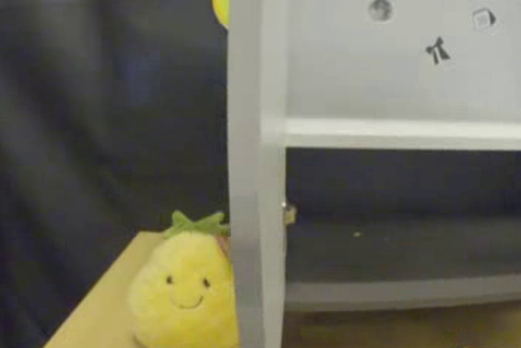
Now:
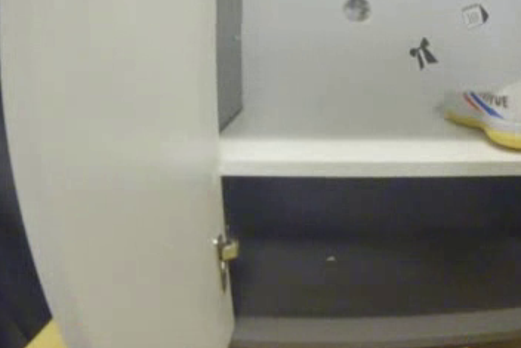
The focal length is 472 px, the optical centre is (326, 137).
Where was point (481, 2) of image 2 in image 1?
[489, 6]
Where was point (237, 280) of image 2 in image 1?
[290, 244]
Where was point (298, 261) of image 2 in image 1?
[329, 234]
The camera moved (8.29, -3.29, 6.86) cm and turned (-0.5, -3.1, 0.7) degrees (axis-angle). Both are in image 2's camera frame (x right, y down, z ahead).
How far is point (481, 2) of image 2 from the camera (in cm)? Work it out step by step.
Match in image 1: (489, 6)
Lens distortion: too large to triangulate
Estimated depth ≈ 66.7 cm
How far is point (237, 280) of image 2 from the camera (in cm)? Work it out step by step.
Match in image 1: (290, 244)
Lens distortion: too large to triangulate
Estimated depth ≈ 56.8 cm
